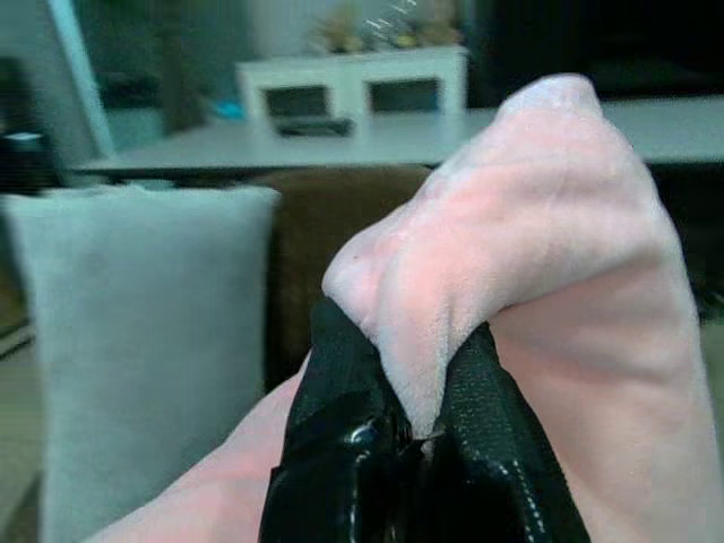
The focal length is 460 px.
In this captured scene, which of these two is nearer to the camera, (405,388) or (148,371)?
(405,388)

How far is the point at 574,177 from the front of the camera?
0.345 ft

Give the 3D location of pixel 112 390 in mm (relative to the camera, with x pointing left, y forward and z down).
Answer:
(242, 434, 120)

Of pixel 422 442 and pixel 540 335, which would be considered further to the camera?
pixel 540 335

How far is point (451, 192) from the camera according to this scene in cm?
9.6

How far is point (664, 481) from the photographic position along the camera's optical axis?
0.119 meters

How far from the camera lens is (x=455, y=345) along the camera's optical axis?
6.6 cm

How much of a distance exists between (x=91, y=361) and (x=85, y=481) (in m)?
0.116

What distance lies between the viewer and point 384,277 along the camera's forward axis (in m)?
0.072

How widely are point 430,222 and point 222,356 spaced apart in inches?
16.94

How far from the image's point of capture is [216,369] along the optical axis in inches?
18.37

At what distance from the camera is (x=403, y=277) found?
0.225ft

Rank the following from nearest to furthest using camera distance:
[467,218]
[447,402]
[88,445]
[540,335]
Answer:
1. [447,402]
2. [467,218]
3. [540,335]
4. [88,445]

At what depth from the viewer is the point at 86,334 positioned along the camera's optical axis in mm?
428

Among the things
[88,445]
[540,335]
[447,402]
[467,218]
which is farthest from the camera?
[88,445]

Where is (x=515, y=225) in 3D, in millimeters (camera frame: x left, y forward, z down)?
(-30, 91, -8)

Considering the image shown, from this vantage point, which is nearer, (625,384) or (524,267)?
(524,267)

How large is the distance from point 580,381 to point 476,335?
65 millimetres

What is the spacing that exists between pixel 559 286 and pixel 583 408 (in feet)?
0.129

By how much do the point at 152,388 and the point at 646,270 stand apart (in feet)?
1.465

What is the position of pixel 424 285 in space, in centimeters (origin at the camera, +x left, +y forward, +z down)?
(-0.9, 6.7, 0.3)

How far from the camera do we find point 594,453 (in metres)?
0.119

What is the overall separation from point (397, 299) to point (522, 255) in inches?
1.31
